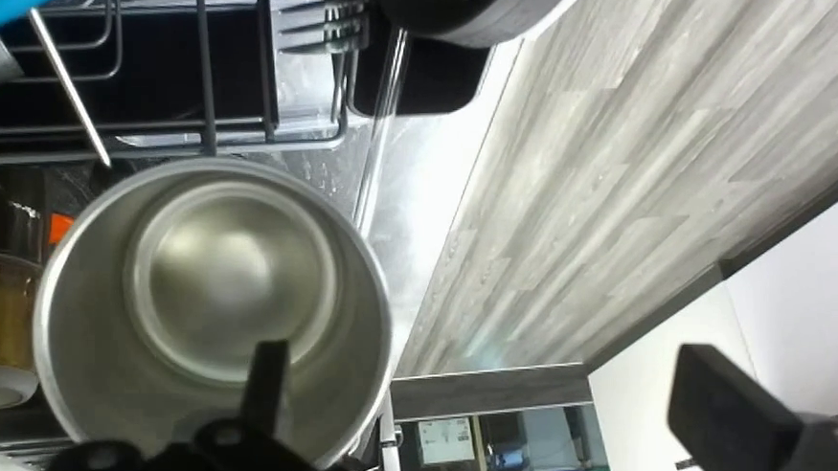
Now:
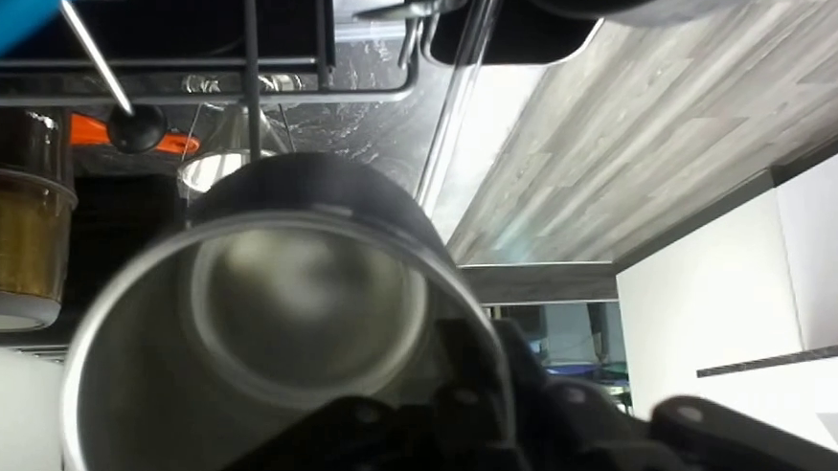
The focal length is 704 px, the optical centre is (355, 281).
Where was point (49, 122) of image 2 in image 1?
[31, 211]
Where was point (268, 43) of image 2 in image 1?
[223, 106]
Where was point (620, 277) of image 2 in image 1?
[591, 378]
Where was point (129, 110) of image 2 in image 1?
[108, 163]
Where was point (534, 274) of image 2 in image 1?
[508, 380]
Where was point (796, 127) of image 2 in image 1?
[734, 223]
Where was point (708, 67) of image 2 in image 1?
[645, 171]
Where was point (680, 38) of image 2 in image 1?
[615, 145]
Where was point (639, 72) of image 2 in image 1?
[582, 178]
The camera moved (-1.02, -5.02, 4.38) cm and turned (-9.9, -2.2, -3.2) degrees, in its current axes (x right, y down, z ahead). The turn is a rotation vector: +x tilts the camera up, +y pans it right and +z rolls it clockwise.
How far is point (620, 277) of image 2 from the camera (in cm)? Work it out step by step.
Same point in image 1: (591, 378)
Lens distortion: small
Without the rotation = (591, 378) rotated by (9.9, 2.2, 3.2) degrees = (616, 270)
Parallax in y = 270 - 277 = -7 px, too small to triangulate
Estimated depth ≈ 488.5 cm
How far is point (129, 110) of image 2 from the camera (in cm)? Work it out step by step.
Same point in image 1: (108, 163)
Lens distortion: small
Without the rotation = (108, 163) rotated by (9.9, 2.2, 3.2) degrees = (138, 22)
Parallax in y = 22 - 110 = -88 px
Pixels from centre = 22 - 281 = -259 px
Depth = (focal length · move down - pixels from centre · move ahead) / parallax = (704 · (-5.02) - (-259) · 4.38) / (-88) = (-3534.08 - (-1134.42)) / (-88) = -2399.66 / (-88) = 27.3 cm
